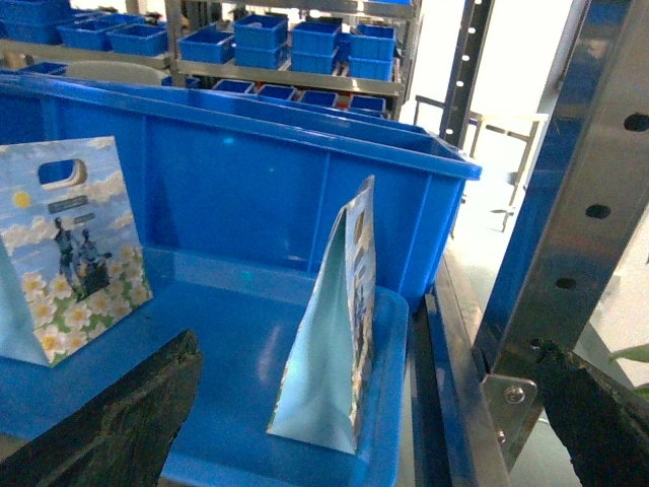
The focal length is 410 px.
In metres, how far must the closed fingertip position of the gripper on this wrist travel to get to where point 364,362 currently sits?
0.22

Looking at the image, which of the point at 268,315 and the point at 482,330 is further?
the point at 268,315

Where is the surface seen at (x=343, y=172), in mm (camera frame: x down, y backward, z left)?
(-77, -396, -13)

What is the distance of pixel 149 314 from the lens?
0.38 metres

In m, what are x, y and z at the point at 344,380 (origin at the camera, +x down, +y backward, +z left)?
(0.077, -0.239, -0.008)

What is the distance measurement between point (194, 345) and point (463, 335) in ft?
1.04

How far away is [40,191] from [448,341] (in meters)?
0.34

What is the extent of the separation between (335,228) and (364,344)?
13.9cm

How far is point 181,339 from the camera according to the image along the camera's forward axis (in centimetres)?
9.3

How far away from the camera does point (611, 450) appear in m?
0.07

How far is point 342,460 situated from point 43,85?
45.1 centimetres

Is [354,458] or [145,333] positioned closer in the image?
[354,458]

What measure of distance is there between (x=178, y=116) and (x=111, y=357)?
23.3cm

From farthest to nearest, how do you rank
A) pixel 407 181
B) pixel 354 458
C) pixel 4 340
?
pixel 407 181 > pixel 4 340 > pixel 354 458

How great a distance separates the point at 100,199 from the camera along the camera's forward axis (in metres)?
0.34

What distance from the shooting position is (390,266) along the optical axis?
425 mm

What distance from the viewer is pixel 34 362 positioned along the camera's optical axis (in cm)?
29.7

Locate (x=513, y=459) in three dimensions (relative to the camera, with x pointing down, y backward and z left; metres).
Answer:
(0.172, -0.329, -0.151)

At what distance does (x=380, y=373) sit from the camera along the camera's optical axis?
32.4cm

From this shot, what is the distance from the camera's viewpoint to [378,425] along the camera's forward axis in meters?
0.24

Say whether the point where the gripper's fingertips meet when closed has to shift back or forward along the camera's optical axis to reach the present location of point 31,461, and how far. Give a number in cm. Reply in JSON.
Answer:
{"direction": "back", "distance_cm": 4.1}

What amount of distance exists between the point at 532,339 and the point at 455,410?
0.07m

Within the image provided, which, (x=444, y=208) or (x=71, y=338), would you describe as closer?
(x=71, y=338)

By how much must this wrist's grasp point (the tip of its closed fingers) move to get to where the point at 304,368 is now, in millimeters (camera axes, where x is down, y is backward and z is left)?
(49, -143, 24)

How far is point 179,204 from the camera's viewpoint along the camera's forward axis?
1.444ft

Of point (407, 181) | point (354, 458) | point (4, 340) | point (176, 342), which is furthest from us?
point (407, 181)

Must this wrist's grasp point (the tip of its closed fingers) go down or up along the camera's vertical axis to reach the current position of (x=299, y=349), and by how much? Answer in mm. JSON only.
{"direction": "down", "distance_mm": 35}
